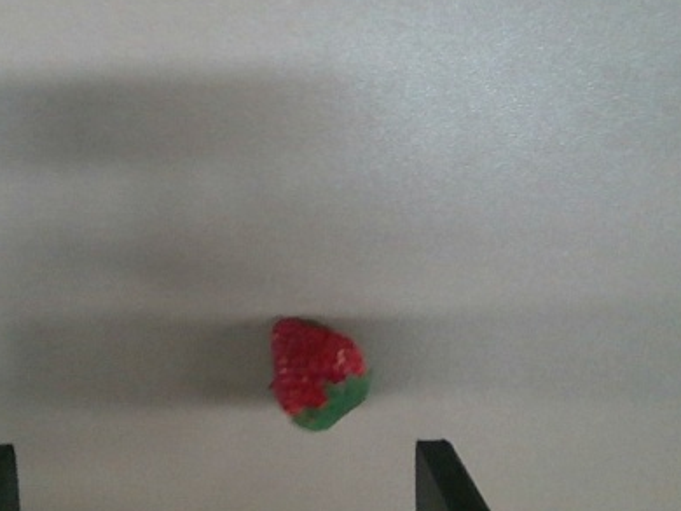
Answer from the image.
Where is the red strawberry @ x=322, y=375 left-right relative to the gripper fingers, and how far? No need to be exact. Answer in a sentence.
The TCP must translate sideways to align with the red strawberry @ x=322, y=375, by 1 inch right.
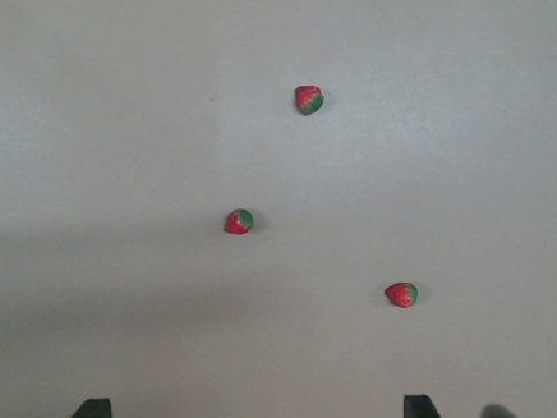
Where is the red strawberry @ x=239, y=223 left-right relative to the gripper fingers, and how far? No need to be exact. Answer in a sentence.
The TCP must translate sideways to align with the red strawberry @ x=239, y=223, by 2 inches left.
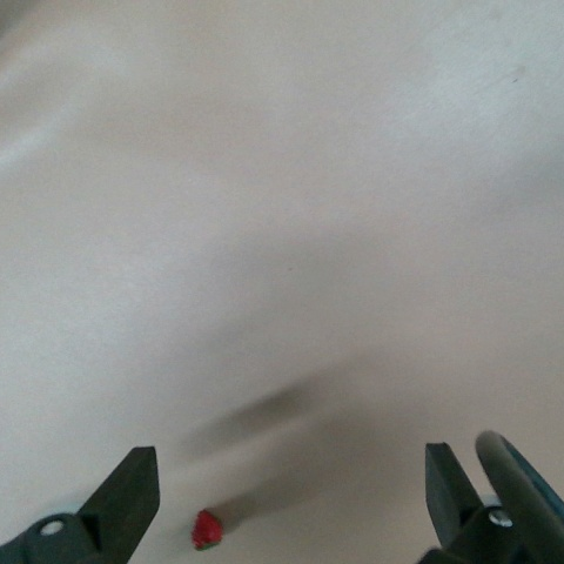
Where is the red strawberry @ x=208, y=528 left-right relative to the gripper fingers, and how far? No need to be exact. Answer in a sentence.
The TCP must translate sideways to align with the red strawberry @ x=208, y=528, by 4 inches left.
